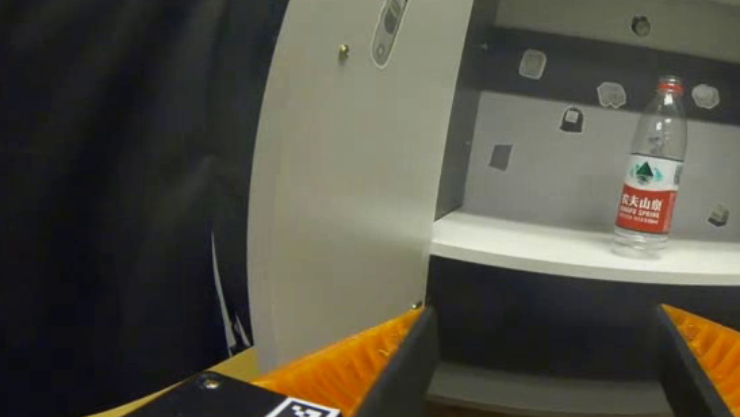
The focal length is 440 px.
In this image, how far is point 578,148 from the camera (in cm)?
62.3

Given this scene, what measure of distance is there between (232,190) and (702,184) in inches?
37.90

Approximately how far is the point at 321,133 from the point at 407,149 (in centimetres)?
13.0

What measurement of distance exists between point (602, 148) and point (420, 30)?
0.464m

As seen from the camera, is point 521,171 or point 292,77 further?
point 521,171

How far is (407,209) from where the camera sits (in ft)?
1.210

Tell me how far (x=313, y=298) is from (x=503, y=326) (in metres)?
0.466

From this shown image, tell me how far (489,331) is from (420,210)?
321mm

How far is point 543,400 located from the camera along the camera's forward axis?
435 mm

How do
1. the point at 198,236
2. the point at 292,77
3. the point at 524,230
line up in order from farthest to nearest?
the point at 198,236 > the point at 524,230 > the point at 292,77

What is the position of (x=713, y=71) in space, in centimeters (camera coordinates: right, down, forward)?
(54.1, -23.4, 49.4)

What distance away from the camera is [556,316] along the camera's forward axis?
2.156 feet

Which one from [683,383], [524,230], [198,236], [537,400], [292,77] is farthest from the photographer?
[198,236]

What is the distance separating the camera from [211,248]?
0.972 meters

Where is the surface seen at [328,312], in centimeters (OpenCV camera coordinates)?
(-3.0, 7.2, 26.3)

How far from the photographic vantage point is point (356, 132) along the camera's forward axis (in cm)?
25.0

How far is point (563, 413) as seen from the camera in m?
0.411

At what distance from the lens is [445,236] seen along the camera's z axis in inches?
19.20

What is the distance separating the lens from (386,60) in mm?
257

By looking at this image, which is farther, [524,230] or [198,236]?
[198,236]

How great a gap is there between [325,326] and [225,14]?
88.5 cm

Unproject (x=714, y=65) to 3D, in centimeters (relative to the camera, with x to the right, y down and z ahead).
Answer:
(54.3, -24.4, 49.1)

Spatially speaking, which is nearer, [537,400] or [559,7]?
[537,400]
